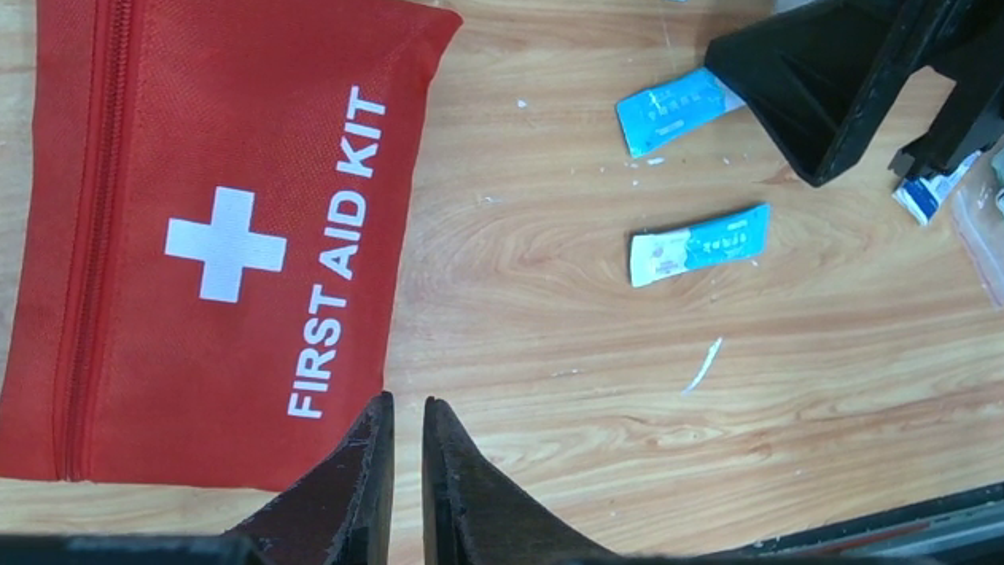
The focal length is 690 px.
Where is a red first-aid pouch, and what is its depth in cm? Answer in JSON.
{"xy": [234, 78], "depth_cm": 20.6}
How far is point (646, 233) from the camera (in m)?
0.311
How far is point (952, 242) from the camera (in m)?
0.371
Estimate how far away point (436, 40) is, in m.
0.235
